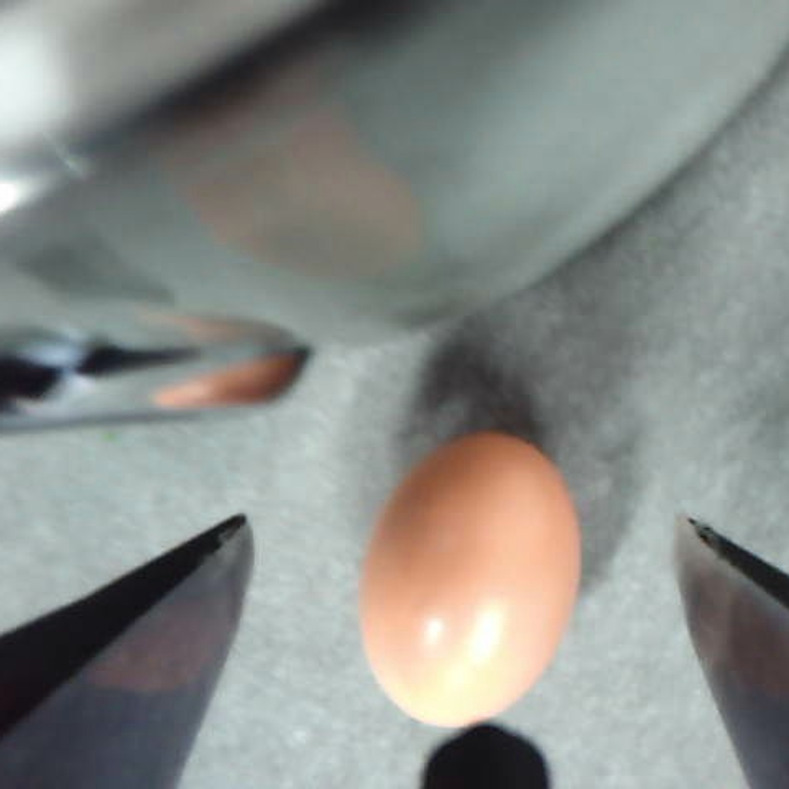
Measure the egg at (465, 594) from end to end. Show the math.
Actual span ≈ 5.8 cm
Endpoints: (426, 722), (514, 436)
Span in pixels = sqrt((514 - 426)^2 + (722 - 436)^2) = 299 px
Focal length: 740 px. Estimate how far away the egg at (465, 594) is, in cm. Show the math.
Depth = focal length * actual span / span in pixels = 740 * 5.8 / 299 = 14.4 cm
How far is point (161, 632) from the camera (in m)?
0.10
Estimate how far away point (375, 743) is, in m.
0.18
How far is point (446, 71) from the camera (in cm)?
6.5
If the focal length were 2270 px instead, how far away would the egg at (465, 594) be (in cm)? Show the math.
Depth = focal length * actual span / span in pixels = 2270 * 5.8 / 299 = 44.0 cm
